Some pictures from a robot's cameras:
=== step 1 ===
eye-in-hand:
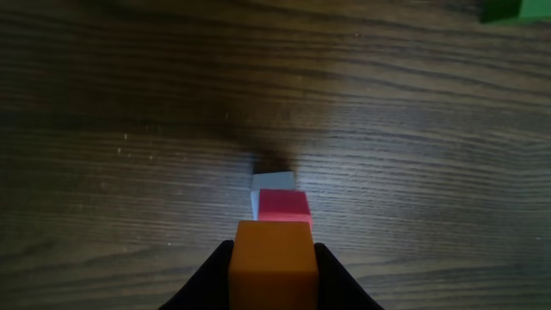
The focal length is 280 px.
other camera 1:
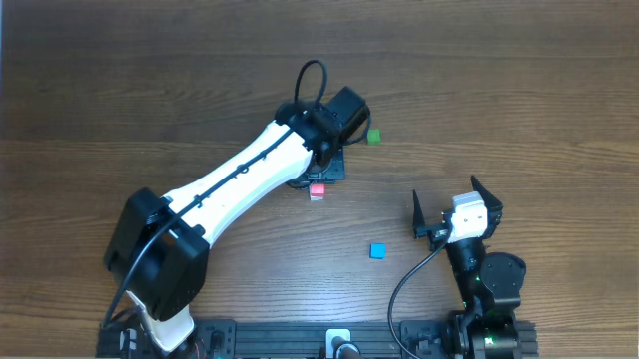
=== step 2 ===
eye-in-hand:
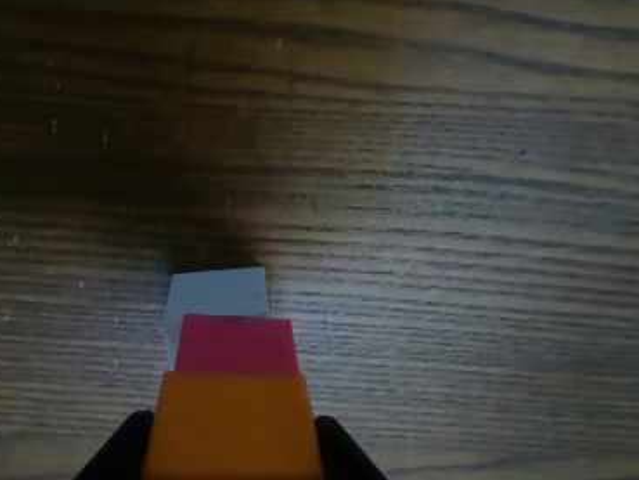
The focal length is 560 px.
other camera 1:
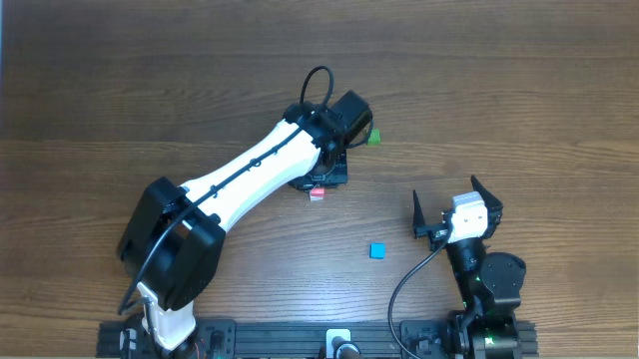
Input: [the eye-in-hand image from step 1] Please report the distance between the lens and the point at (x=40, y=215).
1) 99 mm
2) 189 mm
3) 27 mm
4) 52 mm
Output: 2
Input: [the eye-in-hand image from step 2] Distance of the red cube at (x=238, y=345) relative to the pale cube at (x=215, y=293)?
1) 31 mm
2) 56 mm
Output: 1
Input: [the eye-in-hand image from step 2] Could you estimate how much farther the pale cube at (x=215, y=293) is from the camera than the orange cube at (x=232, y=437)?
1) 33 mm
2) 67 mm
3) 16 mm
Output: 2
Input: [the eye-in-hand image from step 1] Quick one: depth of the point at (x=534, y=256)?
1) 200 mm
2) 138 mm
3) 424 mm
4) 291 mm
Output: 1
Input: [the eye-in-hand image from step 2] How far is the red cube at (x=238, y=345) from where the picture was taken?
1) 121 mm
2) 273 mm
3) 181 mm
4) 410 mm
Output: 1
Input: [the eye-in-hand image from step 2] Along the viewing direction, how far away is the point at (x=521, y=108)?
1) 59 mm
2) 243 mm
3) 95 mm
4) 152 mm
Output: 4
